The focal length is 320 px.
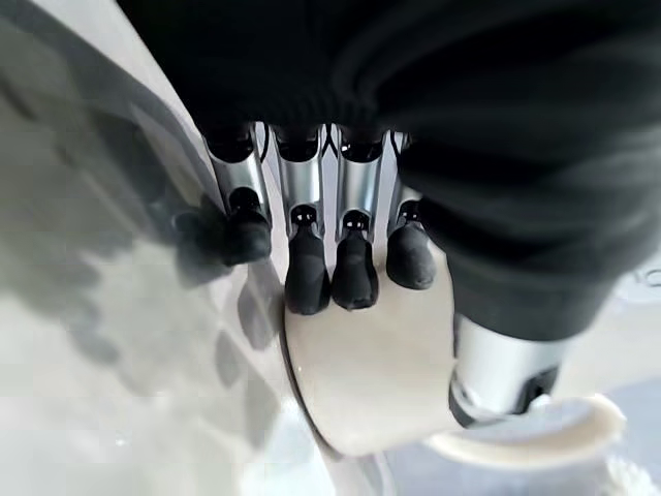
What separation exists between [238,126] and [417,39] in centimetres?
6.0

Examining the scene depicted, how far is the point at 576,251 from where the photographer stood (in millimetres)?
58

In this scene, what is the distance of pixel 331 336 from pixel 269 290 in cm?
4.2

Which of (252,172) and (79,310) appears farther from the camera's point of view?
(252,172)

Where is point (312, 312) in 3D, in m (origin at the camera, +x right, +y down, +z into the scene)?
(-0.010, 0.017, 0.120)

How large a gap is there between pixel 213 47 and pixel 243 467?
0.115 metres

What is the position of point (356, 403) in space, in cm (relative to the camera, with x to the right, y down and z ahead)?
(1.0, 7.1, 17.0)

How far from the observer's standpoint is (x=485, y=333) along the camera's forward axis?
0.270 feet

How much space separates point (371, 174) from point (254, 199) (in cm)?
4.3

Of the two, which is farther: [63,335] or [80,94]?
[80,94]

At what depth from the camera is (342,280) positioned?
12.1cm

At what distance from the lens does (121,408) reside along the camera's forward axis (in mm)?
66

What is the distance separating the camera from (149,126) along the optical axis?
0.107 m

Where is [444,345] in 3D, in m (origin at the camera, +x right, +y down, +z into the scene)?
(0.056, 0.041, 0.170)

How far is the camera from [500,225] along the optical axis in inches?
2.37

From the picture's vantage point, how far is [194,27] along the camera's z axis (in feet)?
0.198

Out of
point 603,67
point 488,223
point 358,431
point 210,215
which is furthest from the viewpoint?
point 358,431

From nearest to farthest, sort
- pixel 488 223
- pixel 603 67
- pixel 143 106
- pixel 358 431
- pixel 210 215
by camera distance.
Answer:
pixel 603 67 → pixel 488 223 → pixel 143 106 → pixel 210 215 → pixel 358 431

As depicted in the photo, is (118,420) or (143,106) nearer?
(118,420)

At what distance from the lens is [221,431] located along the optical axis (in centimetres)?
9.9

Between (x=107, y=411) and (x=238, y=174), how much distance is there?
0.074 m

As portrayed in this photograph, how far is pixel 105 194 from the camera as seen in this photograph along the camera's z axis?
0.257 feet

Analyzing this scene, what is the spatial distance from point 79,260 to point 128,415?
33 millimetres
